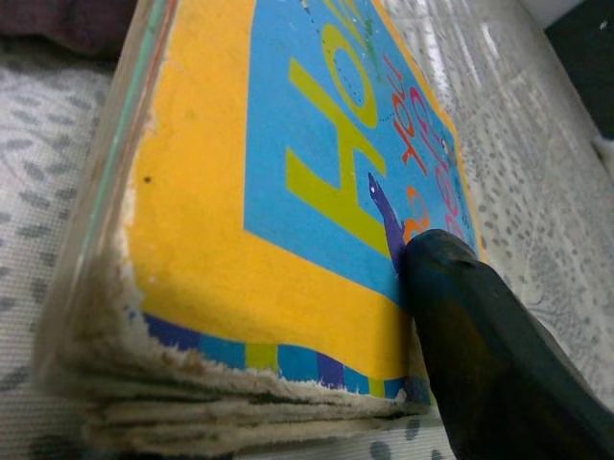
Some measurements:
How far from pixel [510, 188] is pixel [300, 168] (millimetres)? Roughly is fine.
Approx. 239 mm.
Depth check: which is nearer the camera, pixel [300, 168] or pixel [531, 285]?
Pixel [300, 168].
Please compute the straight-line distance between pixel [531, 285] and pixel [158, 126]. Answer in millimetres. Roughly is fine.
Approx. 228 mm.
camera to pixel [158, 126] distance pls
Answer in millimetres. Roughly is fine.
Approx. 56 mm.
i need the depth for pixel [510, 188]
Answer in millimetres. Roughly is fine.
Approx. 269 mm.
